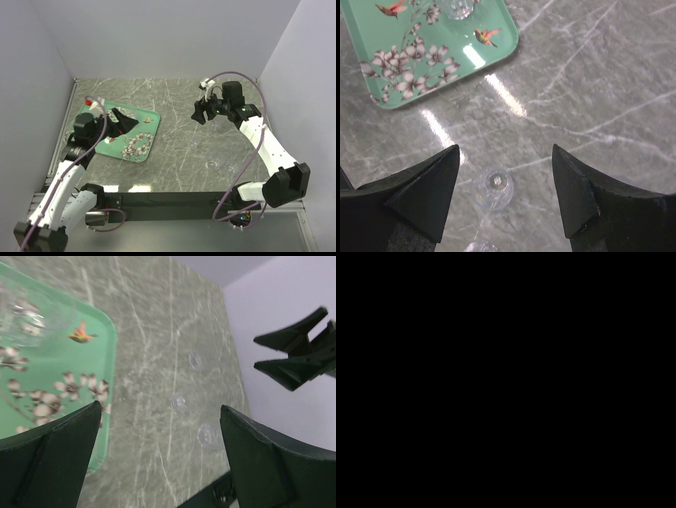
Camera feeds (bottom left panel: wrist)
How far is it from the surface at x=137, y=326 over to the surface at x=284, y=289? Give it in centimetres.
About 61.2 centimetres apart.
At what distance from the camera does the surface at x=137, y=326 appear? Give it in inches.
About 19.7 inches from the camera.
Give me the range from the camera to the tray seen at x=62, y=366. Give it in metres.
That's 0.350 metres.
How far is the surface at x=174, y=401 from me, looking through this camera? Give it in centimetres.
The camera is 53.5 centimetres from the surface at x=174, y=401.
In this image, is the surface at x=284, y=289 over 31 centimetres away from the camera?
Yes.
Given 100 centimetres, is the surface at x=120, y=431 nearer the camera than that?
Yes.
